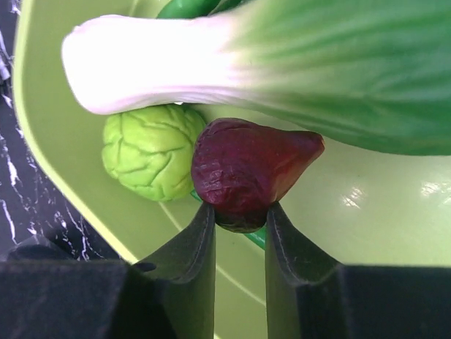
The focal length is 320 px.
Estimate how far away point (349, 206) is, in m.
0.21
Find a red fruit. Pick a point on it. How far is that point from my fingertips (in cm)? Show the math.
Where the fingertips would meet: pixel (242, 207), depth ≈ 14.9 cm
Red fruit: pixel (254, 157), depth ≈ 12.8 cm
Ahead = object depth - fingertip depth = 12.8 - 14.9 = -2.1 cm
Right of the fingertips ≈ 0.5 cm
Down from the fingertips ≈ -2.3 cm
Straight-line distance = sqrt(ahead^2 + right^2 + down^2) = sqrt((-2.1)^2 + 0.5^2 + (-2.3)^2) = 3.2 cm
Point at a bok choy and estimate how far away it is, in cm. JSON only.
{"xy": [408, 71], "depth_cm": 13.1}
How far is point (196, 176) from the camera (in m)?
0.13
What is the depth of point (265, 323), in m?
0.20
